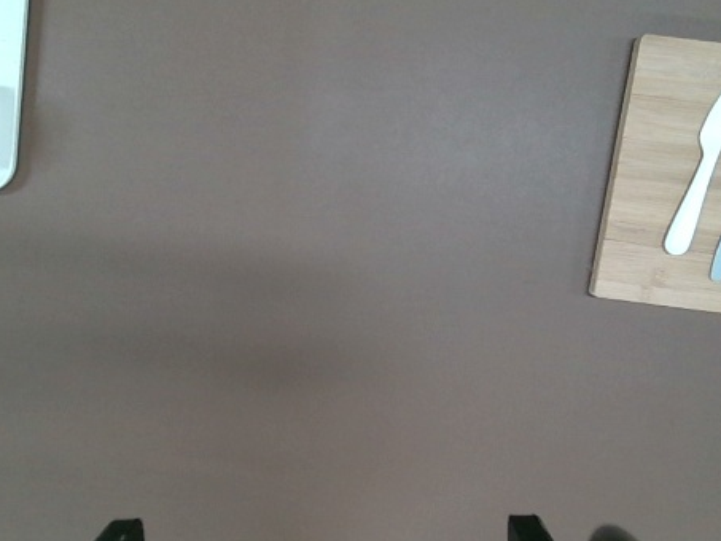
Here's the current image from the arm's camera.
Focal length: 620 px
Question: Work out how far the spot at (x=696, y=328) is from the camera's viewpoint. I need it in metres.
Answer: About 0.595 m

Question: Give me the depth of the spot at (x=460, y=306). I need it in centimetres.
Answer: About 60.2 cm

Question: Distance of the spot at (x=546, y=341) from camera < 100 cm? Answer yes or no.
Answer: Yes

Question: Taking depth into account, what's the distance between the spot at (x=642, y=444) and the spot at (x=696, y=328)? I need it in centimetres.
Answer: About 12.9 cm

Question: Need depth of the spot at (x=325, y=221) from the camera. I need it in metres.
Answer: About 0.596 m

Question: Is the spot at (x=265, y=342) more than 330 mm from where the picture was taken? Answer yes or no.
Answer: Yes

